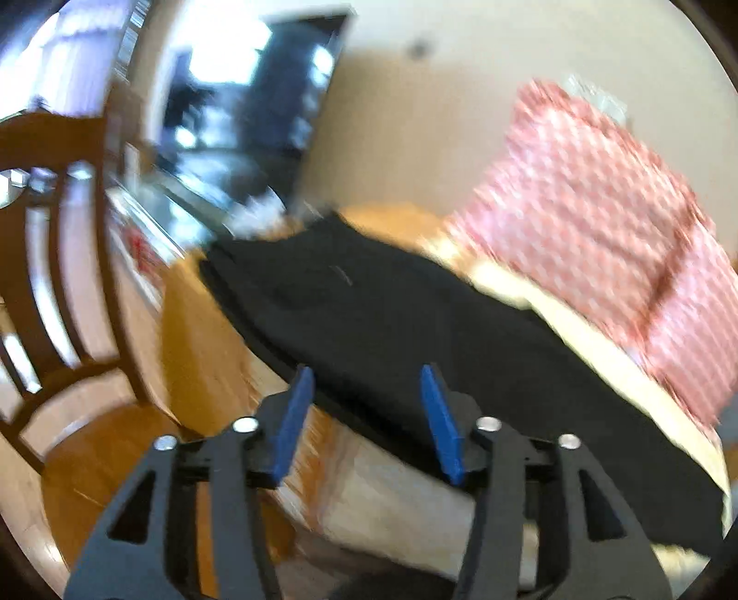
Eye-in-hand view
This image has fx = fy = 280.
Question: how far away is pixel (568, 194) from the camera in this shot
Report lengths in mm. Just the number.
Answer: 414

Question: In this picture, how far from the camera is pixel (204, 121) in mm? Just the number.
Answer: 862

Question: What's the range from the camera to pixel (157, 143) in mm? Just the number.
Answer: 1152

